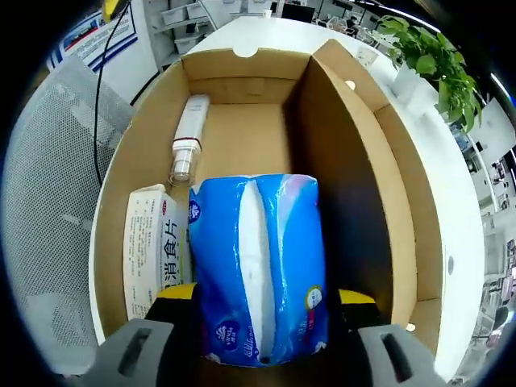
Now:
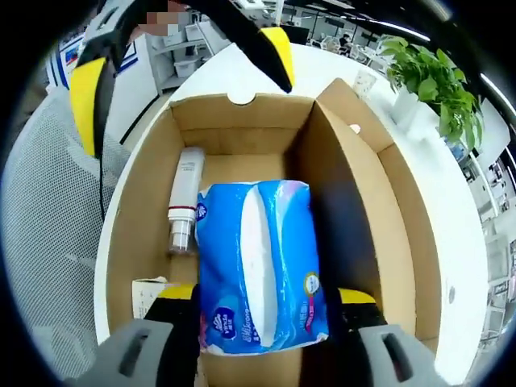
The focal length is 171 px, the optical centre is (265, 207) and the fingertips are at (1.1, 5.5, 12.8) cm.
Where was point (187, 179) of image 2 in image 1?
[193, 118]
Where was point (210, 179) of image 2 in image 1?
[211, 130]
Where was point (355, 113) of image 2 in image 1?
[349, 71]
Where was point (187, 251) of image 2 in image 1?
[188, 177]
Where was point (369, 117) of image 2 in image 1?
[364, 75]
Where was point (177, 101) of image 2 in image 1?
[187, 54]
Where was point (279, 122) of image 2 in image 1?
[279, 73]
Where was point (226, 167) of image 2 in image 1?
[229, 117]
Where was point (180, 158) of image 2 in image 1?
[186, 104]
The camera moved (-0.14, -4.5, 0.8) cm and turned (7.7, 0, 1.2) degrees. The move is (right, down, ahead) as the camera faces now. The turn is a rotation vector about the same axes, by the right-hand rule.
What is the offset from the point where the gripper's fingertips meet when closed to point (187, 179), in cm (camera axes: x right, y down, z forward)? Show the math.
Match in image 1: (193, 118)
Lens distortion: too large to triangulate
Estimated depth ~ 15.7 cm
Right of the camera ~ -7.8 cm
Down from the camera ~ -2.9 cm
From the fingertips = (right, down, depth) - fingertips = (-7.8, -2.9, 15.7) - (1.1, 5.5, 12.8) = (-8.9, -8.4, 2.9) cm
If I closed now, would that point be between the fingertips? no
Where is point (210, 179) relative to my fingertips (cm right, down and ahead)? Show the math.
Match in image 1: (211, 130)
Lens distortion: too large to triangulate
Estimated depth ~ 18.8 cm
Right of the camera ~ -6.4 cm
Down from the camera ~ -3.3 cm
From the fingertips = (right, down, depth) - fingertips = (-6.4, -3.3, 18.8) - (1.1, 5.5, 12.8) = (-7.5, -8.8, 6.0) cm
If I closed now, would that point be between the fingertips? no
